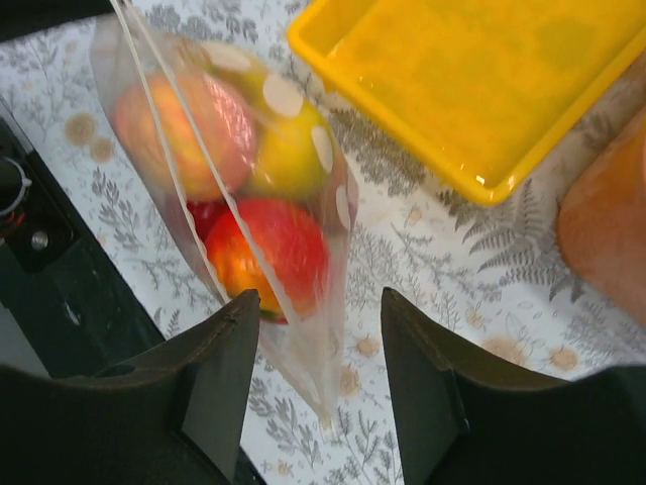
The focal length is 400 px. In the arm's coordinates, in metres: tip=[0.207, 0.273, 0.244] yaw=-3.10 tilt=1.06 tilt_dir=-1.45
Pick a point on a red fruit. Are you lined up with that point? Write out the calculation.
Red fruit: at (293, 243)
Where the gripper would land if lowered vertically: (356, 312)
Error right in the image ≈ -0.023 m
Error up in the image ≈ 0.032 m
Image right, in the arm's axes = (cos(yaw), sin(yaw)) = (cos(-3.10), sin(-3.10)) = (-0.999, -0.042)
Image up, in the arm's axes = (-sin(yaw), cos(yaw)) = (0.042, -0.999)
Move = error right × image right + error up × image up = -0.023 × (-0.999, -0.042) + 0.032 × (0.042, -0.999) = (0.024, -0.031) m
New position = tip + move = (0.207, 0.273) + (0.024, -0.031) = (0.231, 0.242) m
Length of the move = √(0.024² + (-0.031)²) = 0.039 m
Lined up (within 0.02 m)? 0.039 ≥ 0.02, so no
